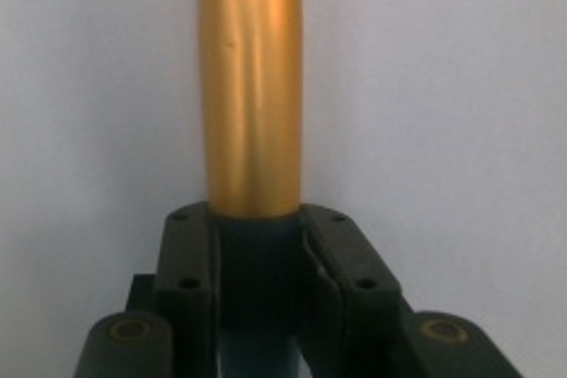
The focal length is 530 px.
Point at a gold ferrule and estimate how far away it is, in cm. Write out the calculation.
Position in the image: (248, 6)
Endpoints: (202, 71), (301, 71)
Span in pixels = 301 - 202 = 99 px
True span ≈ 1.4 cm
Depth = focal length × true span / span in pixels = 530 × 1.4 / 99 = 7.5 cm
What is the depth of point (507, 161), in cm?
10.2
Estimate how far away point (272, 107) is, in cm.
7.3
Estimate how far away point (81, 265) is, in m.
0.11
